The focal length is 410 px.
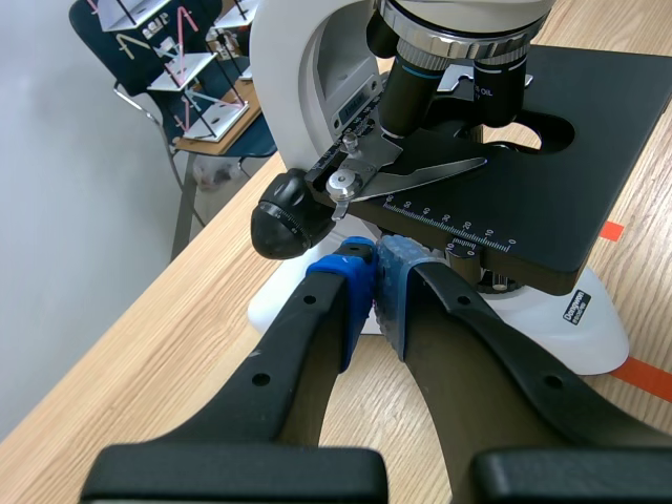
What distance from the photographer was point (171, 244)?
147.1 cm

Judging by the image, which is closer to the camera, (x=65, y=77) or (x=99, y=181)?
(x=65, y=77)

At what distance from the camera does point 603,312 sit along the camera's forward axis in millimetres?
266

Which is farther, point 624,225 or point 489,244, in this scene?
point 624,225

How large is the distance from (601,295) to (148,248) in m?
1.37

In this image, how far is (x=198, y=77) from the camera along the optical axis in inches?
45.87

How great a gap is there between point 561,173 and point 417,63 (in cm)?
7.7

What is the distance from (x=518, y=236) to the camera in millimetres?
164

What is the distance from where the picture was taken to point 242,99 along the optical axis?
4.007 feet

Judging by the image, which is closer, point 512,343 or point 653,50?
point 512,343

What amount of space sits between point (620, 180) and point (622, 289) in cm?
19.8

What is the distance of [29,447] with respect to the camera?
1.292 feet

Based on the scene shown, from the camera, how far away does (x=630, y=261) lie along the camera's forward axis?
0.33m

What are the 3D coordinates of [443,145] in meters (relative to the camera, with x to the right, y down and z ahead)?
(0.051, -0.056, 0.202)

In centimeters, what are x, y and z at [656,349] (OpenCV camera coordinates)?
(22.6, 6.4, 29.1)

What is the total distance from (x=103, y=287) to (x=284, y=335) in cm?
133.7

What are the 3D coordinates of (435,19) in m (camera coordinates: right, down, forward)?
(0.032, -0.081, 0.138)

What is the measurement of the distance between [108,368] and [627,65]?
1.592 ft

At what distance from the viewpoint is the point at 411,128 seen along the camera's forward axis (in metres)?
0.18

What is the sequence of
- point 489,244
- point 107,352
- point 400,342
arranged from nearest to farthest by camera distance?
point 400,342 < point 489,244 < point 107,352

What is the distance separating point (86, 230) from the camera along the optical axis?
1.17 m

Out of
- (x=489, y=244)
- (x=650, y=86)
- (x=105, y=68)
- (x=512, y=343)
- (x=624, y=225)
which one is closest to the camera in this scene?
(x=512, y=343)

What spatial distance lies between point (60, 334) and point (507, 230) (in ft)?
4.17
